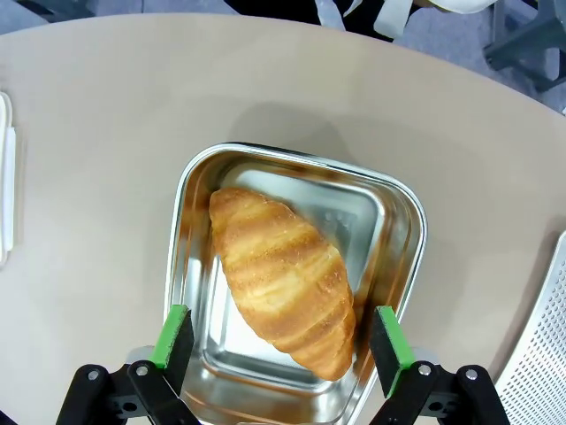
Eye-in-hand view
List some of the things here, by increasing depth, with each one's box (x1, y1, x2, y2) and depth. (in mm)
golden brown croissant: [210, 188, 356, 381], 167 mm
silver metal tray: [164, 143, 426, 424], 199 mm

